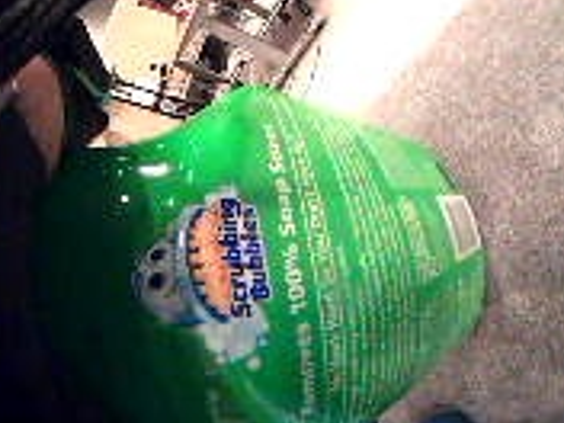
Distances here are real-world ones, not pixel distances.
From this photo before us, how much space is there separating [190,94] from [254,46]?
2187mm

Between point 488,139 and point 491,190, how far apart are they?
1.18 inches

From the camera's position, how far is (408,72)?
0.459 ft

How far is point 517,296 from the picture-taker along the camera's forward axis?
8.8 centimetres

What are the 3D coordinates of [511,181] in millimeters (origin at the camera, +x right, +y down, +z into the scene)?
(115, -7, 88)

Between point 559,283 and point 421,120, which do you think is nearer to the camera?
point 559,283

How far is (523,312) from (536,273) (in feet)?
0.074

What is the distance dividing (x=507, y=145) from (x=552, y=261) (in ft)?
0.220

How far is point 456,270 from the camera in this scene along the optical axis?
0.093 metres

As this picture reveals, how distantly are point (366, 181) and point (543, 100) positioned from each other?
0.108m

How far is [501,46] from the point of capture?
0.078 metres

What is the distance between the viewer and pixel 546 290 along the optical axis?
0.244ft

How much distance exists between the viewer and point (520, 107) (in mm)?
77

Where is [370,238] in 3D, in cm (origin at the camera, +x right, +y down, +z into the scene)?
(2.9, 1.0, 8.1)

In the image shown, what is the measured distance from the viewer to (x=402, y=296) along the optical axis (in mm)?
82

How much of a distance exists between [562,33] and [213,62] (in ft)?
13.267

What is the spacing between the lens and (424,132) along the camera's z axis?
13.2 centimetres

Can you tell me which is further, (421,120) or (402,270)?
(421,120)

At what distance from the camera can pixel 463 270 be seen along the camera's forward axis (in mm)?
95

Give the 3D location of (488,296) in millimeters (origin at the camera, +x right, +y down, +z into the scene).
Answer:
(103, 56, 102)

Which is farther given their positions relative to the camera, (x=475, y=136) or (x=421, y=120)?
(x=421, y=120)
